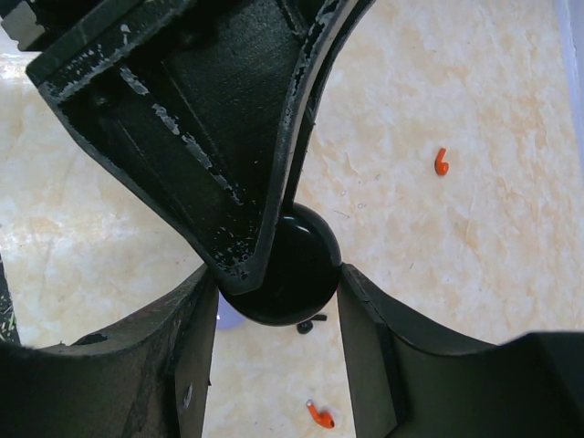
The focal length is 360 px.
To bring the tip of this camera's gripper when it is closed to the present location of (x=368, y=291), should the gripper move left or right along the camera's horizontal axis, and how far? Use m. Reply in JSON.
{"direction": "right", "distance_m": 0.027}

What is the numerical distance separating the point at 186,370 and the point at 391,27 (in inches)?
16.84

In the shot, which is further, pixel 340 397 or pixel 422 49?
pixel 422 49

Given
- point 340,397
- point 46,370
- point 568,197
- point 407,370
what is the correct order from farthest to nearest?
point 568,197
point 340,397
point 407,370
point 46,370

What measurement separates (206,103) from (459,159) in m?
0.410

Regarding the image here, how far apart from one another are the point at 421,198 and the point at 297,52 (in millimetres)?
356

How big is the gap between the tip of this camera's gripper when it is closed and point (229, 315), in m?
0.167

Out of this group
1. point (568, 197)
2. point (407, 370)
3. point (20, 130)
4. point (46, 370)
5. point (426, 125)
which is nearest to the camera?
point (46, 370)

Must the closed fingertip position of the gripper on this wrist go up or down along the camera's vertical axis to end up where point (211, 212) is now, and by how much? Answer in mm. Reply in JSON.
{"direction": "up", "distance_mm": 23}

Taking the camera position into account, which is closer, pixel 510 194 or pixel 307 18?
pixel 307 18

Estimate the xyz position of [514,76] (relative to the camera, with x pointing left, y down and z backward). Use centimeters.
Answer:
(-30.0, -19.7, -47.7)

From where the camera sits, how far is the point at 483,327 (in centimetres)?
43.4

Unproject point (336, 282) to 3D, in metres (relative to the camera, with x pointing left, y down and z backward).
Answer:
(-0.017, 0.023, -0.134)

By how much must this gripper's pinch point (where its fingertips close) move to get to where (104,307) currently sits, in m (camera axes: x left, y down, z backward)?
(0.144, 0.047, -0.131)

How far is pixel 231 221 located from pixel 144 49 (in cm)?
5.1

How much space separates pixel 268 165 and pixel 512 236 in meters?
0.467

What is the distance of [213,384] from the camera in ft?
1.014

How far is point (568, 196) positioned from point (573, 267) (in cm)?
10.2

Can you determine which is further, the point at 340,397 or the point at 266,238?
the point at 340,397

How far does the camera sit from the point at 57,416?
43 mm

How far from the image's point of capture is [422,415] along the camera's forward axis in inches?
2.41

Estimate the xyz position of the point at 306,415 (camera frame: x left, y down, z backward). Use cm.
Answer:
(-1.4, 18.6, -34.1)

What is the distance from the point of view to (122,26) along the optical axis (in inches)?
2.92

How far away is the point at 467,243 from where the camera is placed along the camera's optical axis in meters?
0.430

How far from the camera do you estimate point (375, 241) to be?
1.246ft

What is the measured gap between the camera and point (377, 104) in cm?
38.9

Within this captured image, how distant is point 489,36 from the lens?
1.515 ft
